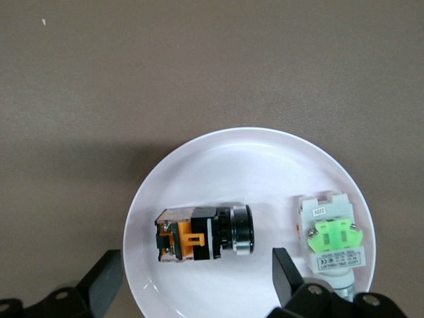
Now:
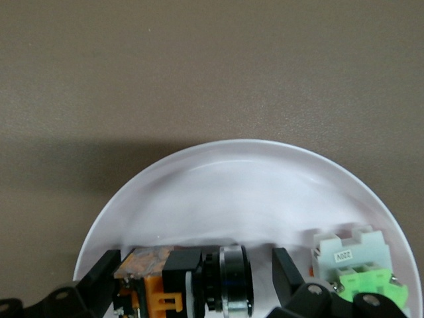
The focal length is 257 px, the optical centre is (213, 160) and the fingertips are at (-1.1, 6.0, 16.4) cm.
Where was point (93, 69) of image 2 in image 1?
[136, 76]
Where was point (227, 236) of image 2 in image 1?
[235, 200]
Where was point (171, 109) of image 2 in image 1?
[194, 105]
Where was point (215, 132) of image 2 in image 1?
[226, 122]
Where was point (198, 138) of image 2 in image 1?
[214, 127]
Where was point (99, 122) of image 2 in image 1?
[140, 116]
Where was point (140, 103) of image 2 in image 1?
[170, 101]
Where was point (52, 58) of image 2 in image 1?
[106, 68]
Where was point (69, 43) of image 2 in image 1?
[118, 56]
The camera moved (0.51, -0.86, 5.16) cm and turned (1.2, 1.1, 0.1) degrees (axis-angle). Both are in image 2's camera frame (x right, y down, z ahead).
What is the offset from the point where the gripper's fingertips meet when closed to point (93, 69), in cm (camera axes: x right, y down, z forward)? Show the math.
Same point in image 1: (136, 76)
Lens distortion: small
With the camera's turn undone = (136, 76) rotated by (-1.2, -1.1, -0.1) degrees = (131, 82)
Disparity in x = 131 - 93 = 38 px
Pixels from centre = 131 - 213 = -82 px
Depth = (focal length * move right - pixels from centre * move ahead) / disparity = (257 * 0.51 - (-82) * 5.16) / 38 = (131.07 - (-423.12)) / 38 = 554.19 / 38 = 14.6 cm
Right of the camera = (x - centre x) * depth / focal length = (93 - 213) * 14.6 / 257 = -6.8 cm
Down from the camera = (y - centre y) * depth / focal length = (69 - 160) * 14.6 / 257 = -5.2 cm
Offset = (right, down, depth) - fingertips = (-6.8, -5.2, 14.6) - (-1.1, 6.0, 16.4) = (-5.7, -11.2, -1.8) cm
Between the fingers? no
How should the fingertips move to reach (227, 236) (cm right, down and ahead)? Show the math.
Same point in image 1: (235, 200)
Lens distortion: small
With the camera's turn undone = (235, 200) rotated by (-1.2, -1.1, -0.1) degrees = (230, 205)
Disparity in y = 205 - 236 = -31 px
Pixels from centre = 205 - 160 = 45 px
Depth = (focal length * move down - pixels from centre * move ahead) / disparity = (257 * (-0.86) - 45 * 5.16) / (-31) = (-221.02 - 232.2) / (-31) = -453.22 / (-31) = 14.6 cm
Right of the camera = (x - centre x) * depth / focal length = (227 - 213) * 14.6 / 257 = 0.8 cm
Down from the camera = (y - centre y) * depth / focal length = (236 - 160) * 14.6 / 257 = 4.3 cm
Offset = (right, down, depth) - fingertips = (0.8, 4.3, 14.6) - (-1.1, 6.0, 16.4) = (1.9, -1.7, -1.8) cm
Between the fingers? no
